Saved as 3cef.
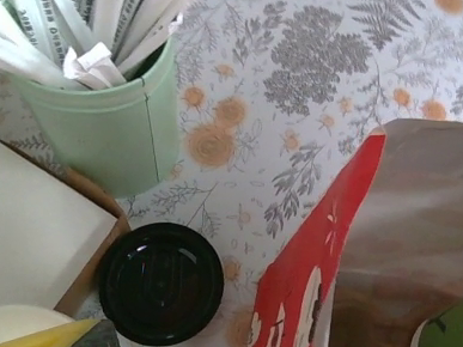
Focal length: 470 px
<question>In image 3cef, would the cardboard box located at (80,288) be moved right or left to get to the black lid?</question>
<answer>right</answer>
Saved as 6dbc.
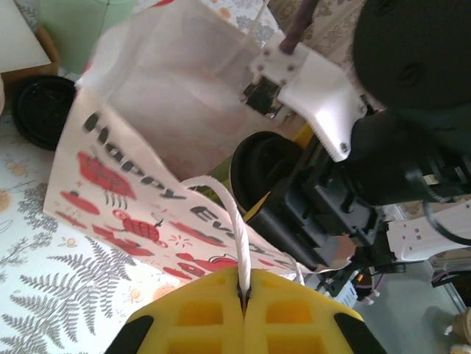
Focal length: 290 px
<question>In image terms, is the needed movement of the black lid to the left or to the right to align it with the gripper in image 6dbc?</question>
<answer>right</answer>
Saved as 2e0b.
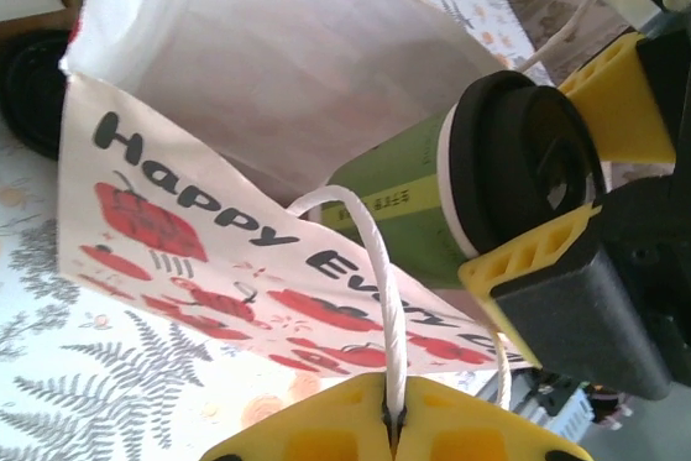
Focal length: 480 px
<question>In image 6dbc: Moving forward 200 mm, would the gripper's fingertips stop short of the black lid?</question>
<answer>Yes.</answer>
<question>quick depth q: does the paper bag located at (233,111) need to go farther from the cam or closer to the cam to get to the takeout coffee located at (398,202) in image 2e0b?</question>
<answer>closer</answer>
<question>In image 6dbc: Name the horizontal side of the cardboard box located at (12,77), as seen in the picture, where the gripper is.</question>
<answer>right</answer>
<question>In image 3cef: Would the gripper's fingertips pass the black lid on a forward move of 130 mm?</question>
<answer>No.</answer>
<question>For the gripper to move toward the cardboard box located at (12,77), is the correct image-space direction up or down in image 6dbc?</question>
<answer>up</answer>
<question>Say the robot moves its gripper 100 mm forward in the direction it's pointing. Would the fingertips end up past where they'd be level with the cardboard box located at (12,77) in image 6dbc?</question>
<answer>No.</answer>
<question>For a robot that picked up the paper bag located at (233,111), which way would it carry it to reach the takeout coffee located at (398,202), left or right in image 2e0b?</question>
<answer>right</answer>
